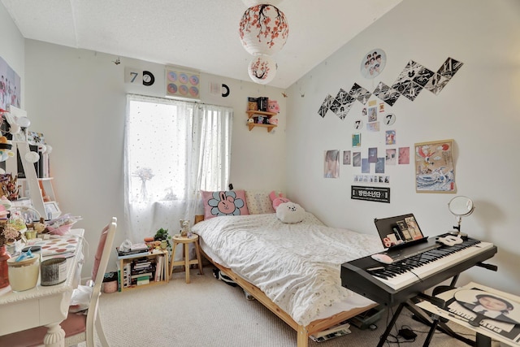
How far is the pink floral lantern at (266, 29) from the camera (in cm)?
145.8
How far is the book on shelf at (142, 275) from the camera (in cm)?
275.6
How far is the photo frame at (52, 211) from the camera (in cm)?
225.8
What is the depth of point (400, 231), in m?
1.741
